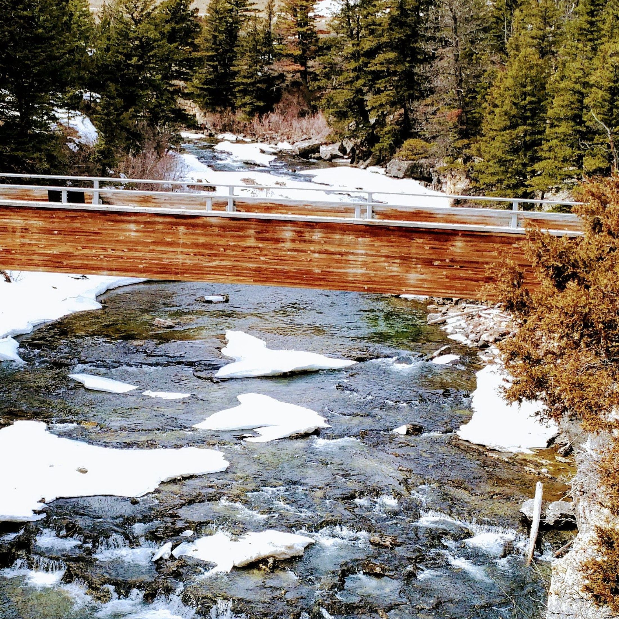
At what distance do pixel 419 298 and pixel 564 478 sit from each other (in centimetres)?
1670

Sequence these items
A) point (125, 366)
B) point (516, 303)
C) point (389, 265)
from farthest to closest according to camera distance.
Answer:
point (125, 366)
point (389, 265)
point (516, 303)

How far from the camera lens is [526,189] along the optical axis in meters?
36.4

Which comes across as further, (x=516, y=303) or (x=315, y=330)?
(x=315, y=330)

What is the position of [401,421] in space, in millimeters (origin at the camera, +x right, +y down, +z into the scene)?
(2196, 2699, 20643)

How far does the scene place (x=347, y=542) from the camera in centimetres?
1528

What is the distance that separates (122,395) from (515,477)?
10036 millimetres

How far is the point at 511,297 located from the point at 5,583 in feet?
30.3

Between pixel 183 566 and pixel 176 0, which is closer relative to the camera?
pixel 183 566

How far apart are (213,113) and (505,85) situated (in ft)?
110

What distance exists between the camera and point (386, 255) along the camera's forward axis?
17042 mm

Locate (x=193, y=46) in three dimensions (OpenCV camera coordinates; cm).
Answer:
(-896, -2035, 6560)

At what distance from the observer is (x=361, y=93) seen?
5294cm

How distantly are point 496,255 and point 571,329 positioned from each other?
7.31m

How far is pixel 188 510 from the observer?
1603 cm

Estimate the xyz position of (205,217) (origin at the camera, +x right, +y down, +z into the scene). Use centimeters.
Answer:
(-211, -187, 1718)

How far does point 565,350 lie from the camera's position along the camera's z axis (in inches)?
386

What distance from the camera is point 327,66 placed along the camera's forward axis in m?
63.5

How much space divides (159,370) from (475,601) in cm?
1279

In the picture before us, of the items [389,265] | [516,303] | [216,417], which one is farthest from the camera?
[216,417]

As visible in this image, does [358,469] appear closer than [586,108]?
Yes

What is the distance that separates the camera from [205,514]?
15894mm

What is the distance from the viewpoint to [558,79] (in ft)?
120
